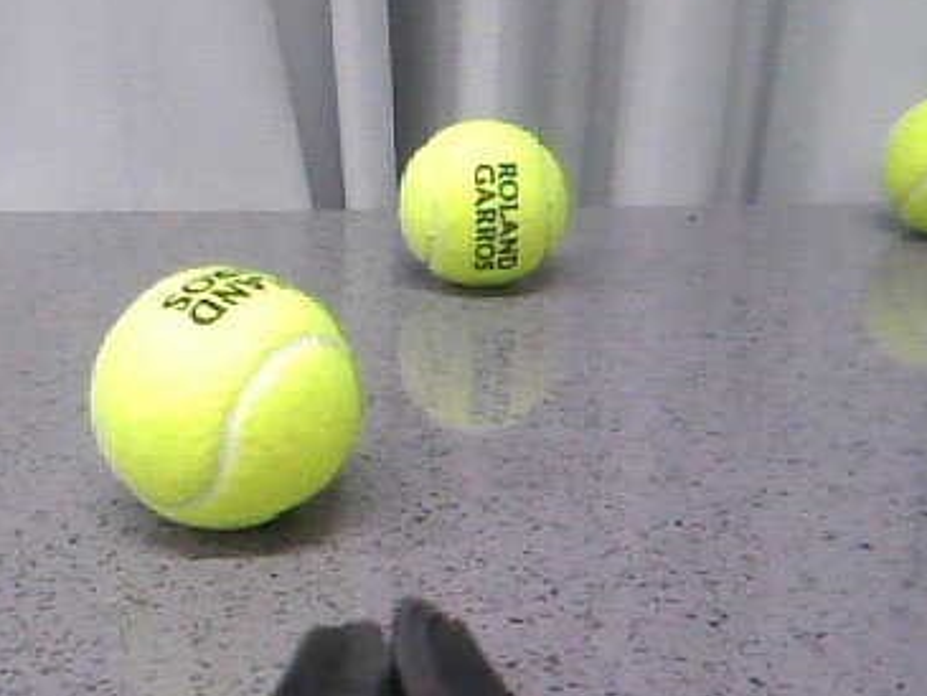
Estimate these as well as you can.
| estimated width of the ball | 6.7 cm |
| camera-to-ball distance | 29.6 cm |
